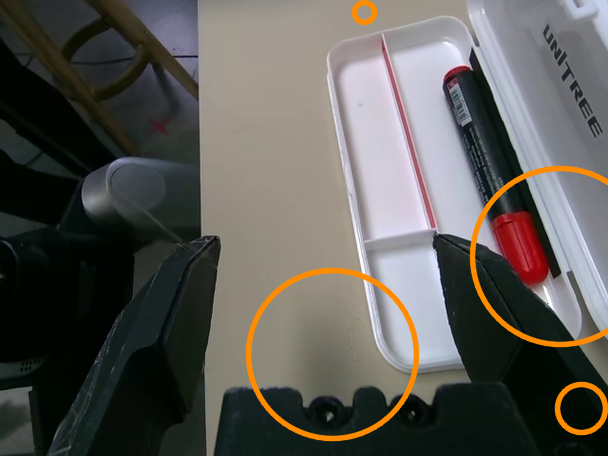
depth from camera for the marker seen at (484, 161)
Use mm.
188 millimeters
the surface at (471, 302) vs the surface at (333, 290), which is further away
The surface at (333, 290)
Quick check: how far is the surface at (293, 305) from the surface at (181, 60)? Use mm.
1467 millimeters
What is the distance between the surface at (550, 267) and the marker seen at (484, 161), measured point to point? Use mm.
59 millimeters
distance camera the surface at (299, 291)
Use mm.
197 millimeters
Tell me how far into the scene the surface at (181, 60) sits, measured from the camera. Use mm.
1420 millimeters
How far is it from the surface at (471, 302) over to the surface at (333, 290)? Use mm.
101 millimeters
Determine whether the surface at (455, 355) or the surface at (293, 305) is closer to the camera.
The surface at (455, 355)
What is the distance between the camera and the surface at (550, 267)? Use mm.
167 millimeters
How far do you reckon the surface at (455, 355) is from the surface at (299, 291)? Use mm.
80 millimeters
